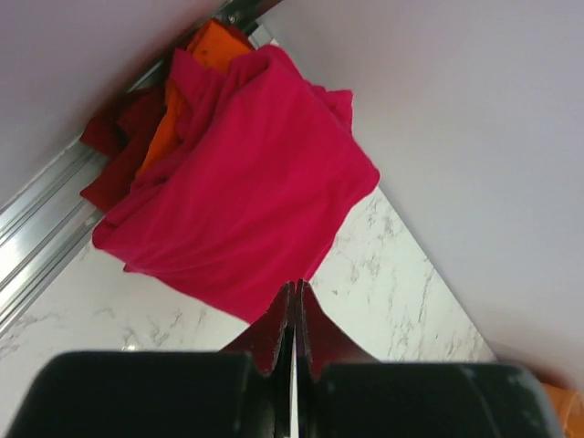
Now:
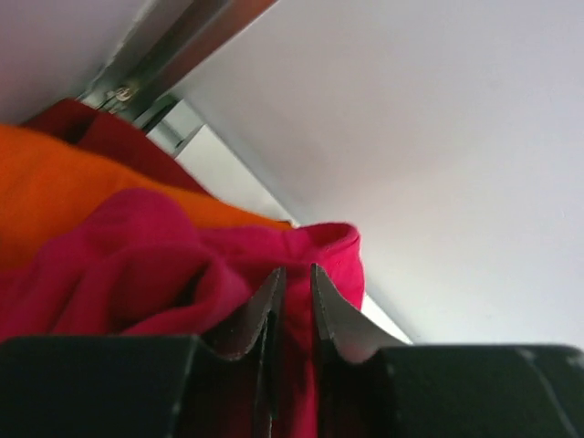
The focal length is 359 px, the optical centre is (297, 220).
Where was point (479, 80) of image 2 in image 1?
out of view
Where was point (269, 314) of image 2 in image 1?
on the gripper
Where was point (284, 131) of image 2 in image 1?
[314, 18]
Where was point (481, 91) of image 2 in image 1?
out of view
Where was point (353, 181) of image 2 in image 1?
[351, 50]
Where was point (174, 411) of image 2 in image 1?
on the gripper
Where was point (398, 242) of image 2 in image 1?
[377, 96]
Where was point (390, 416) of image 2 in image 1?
on the gripper
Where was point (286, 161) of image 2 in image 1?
[315, 39]
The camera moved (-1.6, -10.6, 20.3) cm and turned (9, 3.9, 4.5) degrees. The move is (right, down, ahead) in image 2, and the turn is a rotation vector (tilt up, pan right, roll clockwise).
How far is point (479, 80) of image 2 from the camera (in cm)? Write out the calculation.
In image 1: out of view, so can't triangulate
Estimated depth ≈ 14.7 cm
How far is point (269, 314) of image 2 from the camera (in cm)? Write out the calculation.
In image 1: it moves with the camera, so can't triangulate
Estimated depth ≈ 8.7 cm
